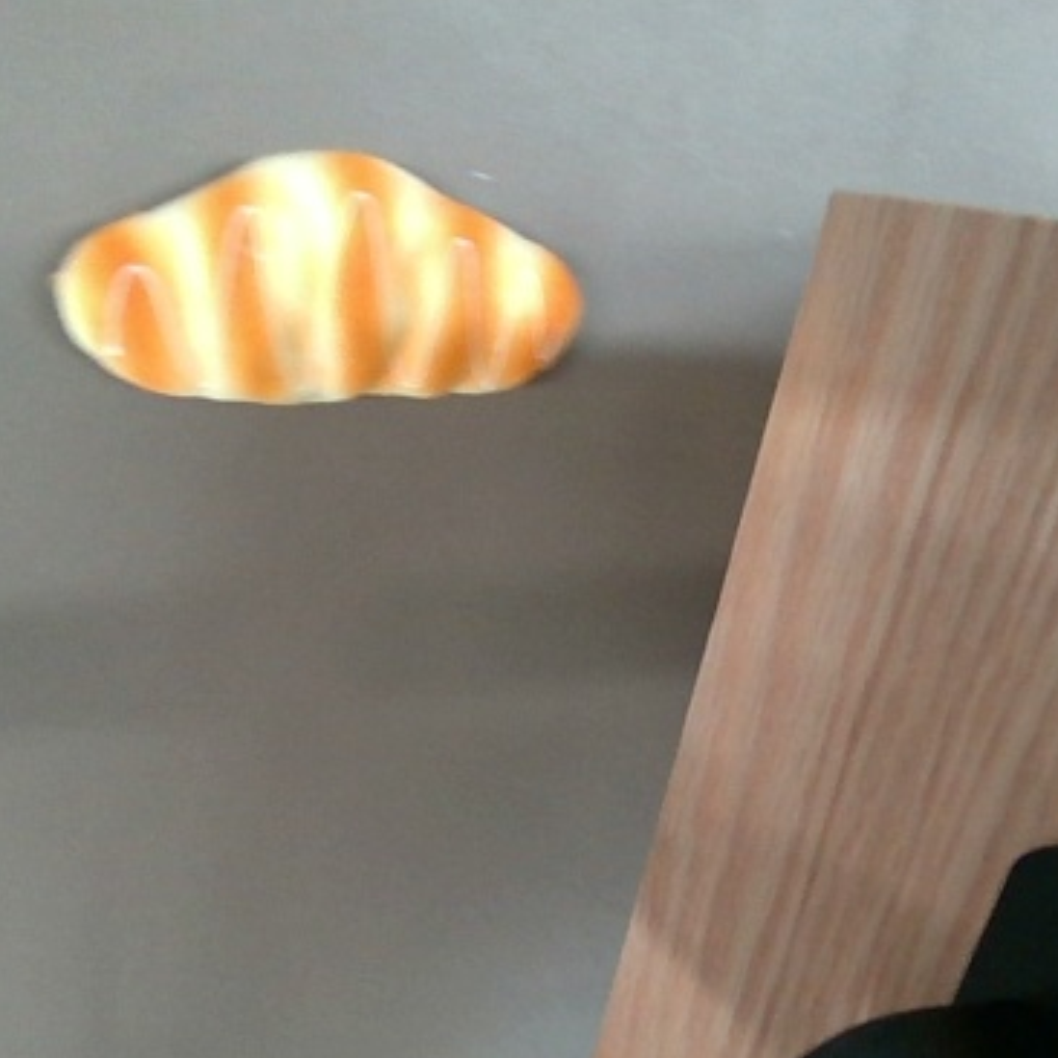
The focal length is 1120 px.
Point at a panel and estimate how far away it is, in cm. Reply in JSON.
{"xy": [1018, 553], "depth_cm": 13.7}
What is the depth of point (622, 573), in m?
0.38
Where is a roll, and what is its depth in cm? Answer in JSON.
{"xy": [310, 278], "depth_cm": 27.4}
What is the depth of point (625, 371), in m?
0.35
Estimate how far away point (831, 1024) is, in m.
0.16
